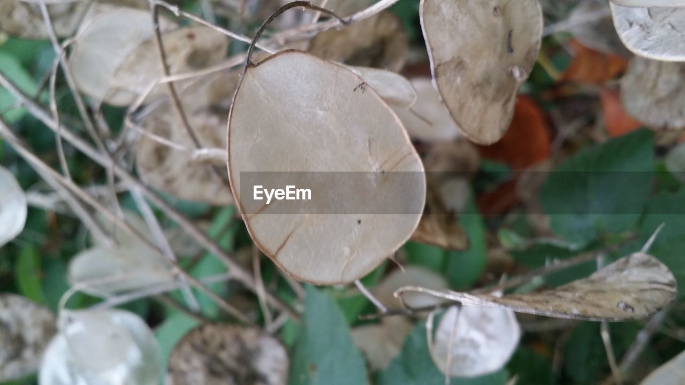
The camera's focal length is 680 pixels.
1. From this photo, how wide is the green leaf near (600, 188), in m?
0.027
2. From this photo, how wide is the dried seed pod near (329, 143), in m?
0.032
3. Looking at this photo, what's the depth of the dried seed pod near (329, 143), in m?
0.120
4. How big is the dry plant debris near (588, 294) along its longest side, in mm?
51
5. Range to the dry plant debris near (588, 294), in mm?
126
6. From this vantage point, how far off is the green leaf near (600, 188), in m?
0.201
